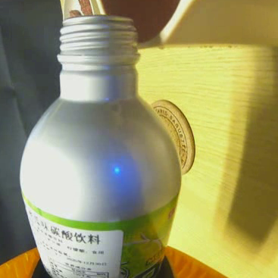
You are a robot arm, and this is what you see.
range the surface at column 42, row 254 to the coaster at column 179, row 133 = 23 centimeters.
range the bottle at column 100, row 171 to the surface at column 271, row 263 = 25 centimeters.
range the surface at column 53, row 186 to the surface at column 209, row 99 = 20 centimeters.
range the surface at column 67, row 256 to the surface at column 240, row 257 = 25 centimeters.
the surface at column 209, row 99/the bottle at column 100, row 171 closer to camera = The bottle at column 100, row 171.
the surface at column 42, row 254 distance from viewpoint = 9 centimeters.
